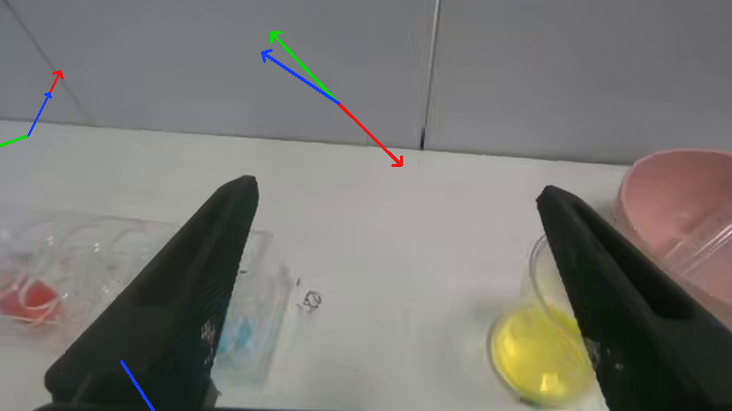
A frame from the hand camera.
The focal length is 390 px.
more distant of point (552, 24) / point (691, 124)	Point (691, 124)
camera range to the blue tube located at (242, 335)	27.2 cm
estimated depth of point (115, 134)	45.7 cm
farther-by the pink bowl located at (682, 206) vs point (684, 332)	25.0 cm
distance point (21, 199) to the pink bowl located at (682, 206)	63.8 cm
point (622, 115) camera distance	36.0 cm
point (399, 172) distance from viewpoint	40.3 cm
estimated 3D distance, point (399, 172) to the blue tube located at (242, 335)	22.1 cm
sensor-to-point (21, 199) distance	40.3 cm
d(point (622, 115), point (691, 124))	6.5 cm
